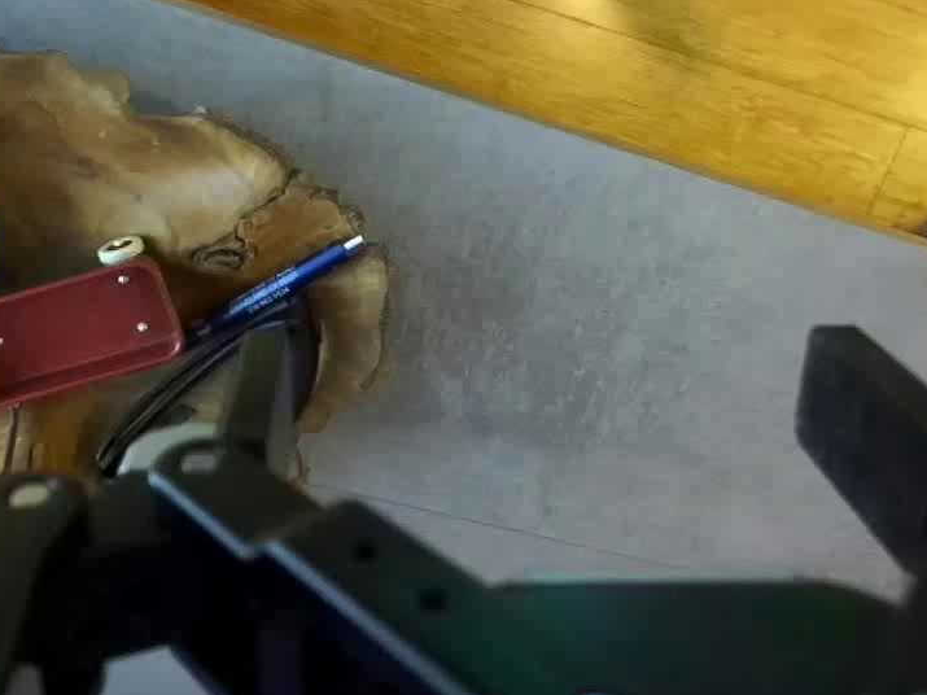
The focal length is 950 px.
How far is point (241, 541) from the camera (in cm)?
9.7
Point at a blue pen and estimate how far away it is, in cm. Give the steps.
Pixel: (297, 278)
Opposite edges: (191, 334), (363, 242)
Size in pixels = √((363 − 191)² + (334 − 242)²) = 195 px
Physical size ≈ 9.5 cm
Distance = focal length × physical size / size in pixels = 950 × 9.5 / 195 = 46.3 cm
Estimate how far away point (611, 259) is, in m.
0.494
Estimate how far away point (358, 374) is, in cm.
44.6
